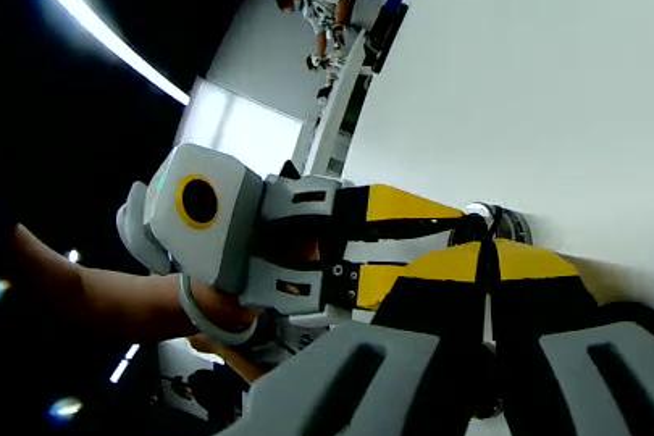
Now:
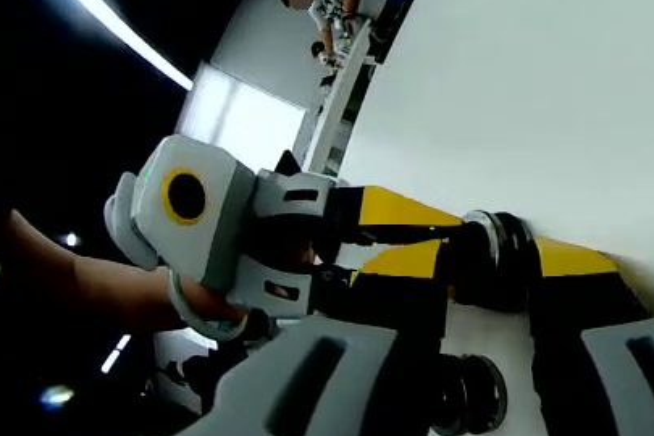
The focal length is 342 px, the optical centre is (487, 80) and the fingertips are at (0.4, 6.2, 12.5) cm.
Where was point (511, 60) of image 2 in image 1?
[504, 61]
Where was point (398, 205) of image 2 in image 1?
[402, 201]
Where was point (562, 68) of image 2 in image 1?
[552, 66]
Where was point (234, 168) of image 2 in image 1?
[244, 173]
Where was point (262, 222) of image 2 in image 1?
[271, 224]
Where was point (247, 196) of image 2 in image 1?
[257, 200]
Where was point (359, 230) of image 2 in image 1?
[366, 226]
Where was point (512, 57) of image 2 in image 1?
[505, 58]
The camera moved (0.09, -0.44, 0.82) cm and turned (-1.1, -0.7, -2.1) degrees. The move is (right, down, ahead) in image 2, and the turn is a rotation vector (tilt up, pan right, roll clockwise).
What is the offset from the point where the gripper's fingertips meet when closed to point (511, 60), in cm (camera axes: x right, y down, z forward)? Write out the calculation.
Same point in image 1: (504, 61)
Lens distortion: small
With the camera's turn undone = (504, 61) rotated by (1.1, 0.7, 2.1) degrees = (509, 55)
Shift in y = 55 - 60 = -5 px, too small to triangulate
Depth ≈ 20.9 cm
Right of the camera = (x - centre x) · depth / focal length = (511 - 487) · 20.9 / 342 = 1.5 cm
Down from the camera = (y - centre y) · depth / focal length = (60 - 80) · 20.9 / 342 = -1.2 cm
Offset = (right, down, depth) - fingertips = (1.5, -1.2, 20.9) - (0.4, 6.2, 12.5) = (1.1, -7.4, 8.4) cm
Between the fingers? no
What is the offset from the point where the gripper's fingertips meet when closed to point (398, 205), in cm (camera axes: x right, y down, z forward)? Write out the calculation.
Same point in image 1: (402, 201)
Lens distortion: too large to triangulate
Depth ≈ 14.3 cm
Right of the camera ≈ -4.0 cm
Down from the camera ≈ 5.6 cm
Offset = (right, down, depth) - fingertips = (-4.0, 5.6, 14.3) - (0.4, 6.2, 12.5) = (-4.4, -0.6, 1.8) cm
Between the fingers? no
